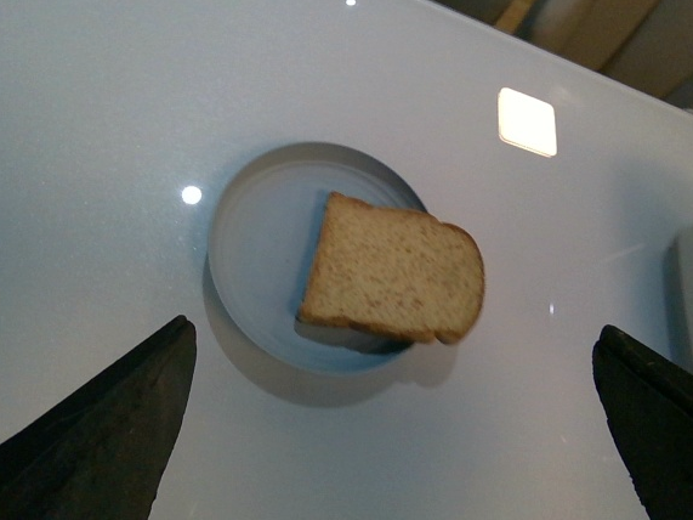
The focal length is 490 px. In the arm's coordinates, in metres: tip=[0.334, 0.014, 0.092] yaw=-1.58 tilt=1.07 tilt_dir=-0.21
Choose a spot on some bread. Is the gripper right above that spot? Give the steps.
Bread: at (395, 273)
Going straight down, the gripper lands at: (214, 451)
Offset right in the picture ≈ 0.118 m
Offset up in the picture ≈ 0.132 m
Picture right, in the arm's axes = (cos(yaw), sin(yaw)) = (cos(-1.58), sin(-1.58)) = (-0.009, -1.000)
Picture up, in the arm's axes = (-sin(yaw), cos(yaw)) = (1.000, -0.009)
Move = offset right × picture right + offset up × picture up = 0.118 × (-0.009, -1.000) + 0.132 × (1.000, -0.009) = (0.131, -0.119) m
Goal = tip + move = (0.334, 0.014) + (0.131, -0.119) = (0.465, -0.105) m
Length of the move = √(0.131² + (-0.119)²) = 0.177 m
Lined up (within 0.02 m)? 0.177 ≥ 0.02, so no
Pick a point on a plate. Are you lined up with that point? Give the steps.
Plate: at (266, 227)
Going straight down, the gripper lands at: (214, 451)
Offset right in the picture ≈ 0.016 m
Offset up in the picture ≈ 0.168 m
Picture right, in the arm's axes = (cos(yaw), sin(yaw)) = (cos(-1.58), sin(-1.58)) = (-0.009, -1.000)
Picture up, in the arm's axes = (-sin(yaw), cos(yaw)) = (1.000, -0.009)
Move = offset right × picture right + offset up × picture up = 0.016 × (-0.009, -1.000) + 0.168 × (1.000, -0.009) = (0.168, -0.018) m
Goal = tip + move = (0.334, 0.014) + (0.168, -0.018) = (0.502, -0.004) m
Length of the move = √(0.168² + (-0.018)²) = 0.169 m
Lined up (within 0.02 m)? 0.169 ≥ 0.02, so no
